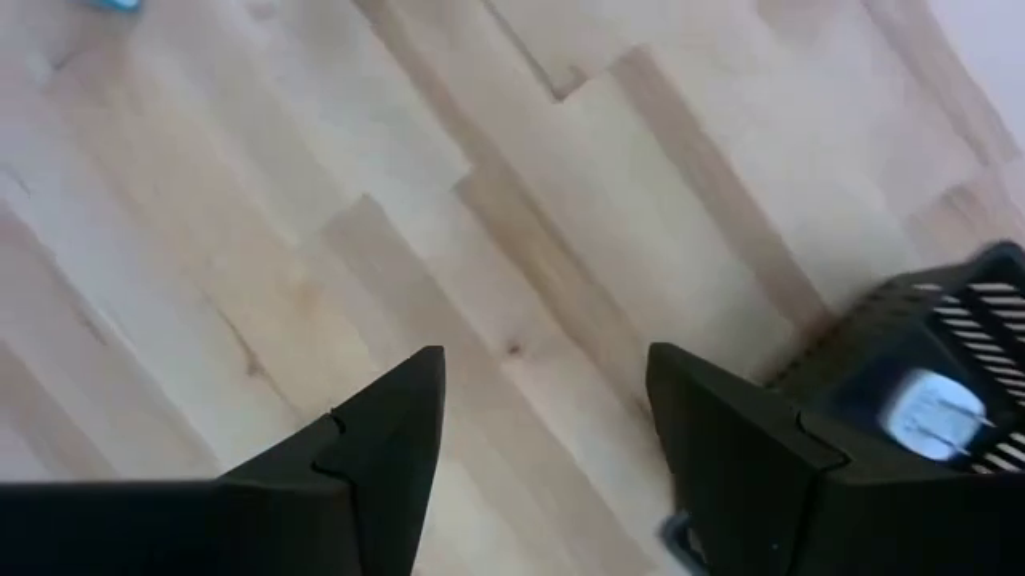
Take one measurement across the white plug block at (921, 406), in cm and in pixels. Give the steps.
Real size: about 3.2 cm
Opposite edges: (897, 386), (968, 445)
Size in pixels = sqrt((968 - 897)^2 + (445 - 386)^2) = 92 px
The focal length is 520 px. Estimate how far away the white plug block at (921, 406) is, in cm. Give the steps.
Distance = focal length * real size / size in pixels = 520 * 3.2 / 92 = 18.1 cm
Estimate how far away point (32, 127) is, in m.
0.23
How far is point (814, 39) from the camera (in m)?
0.21
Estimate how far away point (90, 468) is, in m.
0.25
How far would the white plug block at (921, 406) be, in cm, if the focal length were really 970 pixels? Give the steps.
Distance = focal length * real size / size in pixels = 970 * 3.2 / 92 = 33.7 cm
